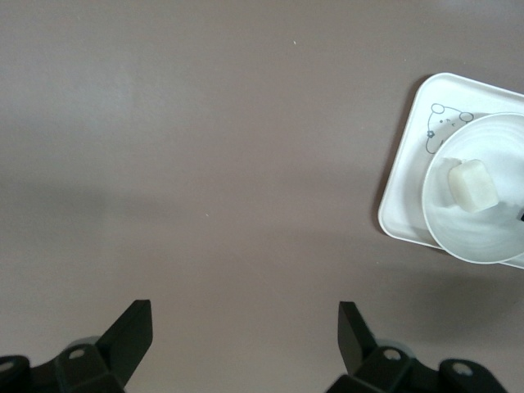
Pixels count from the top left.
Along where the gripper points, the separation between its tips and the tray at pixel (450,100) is 26.0 centimetres.
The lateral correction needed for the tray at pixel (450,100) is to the right.
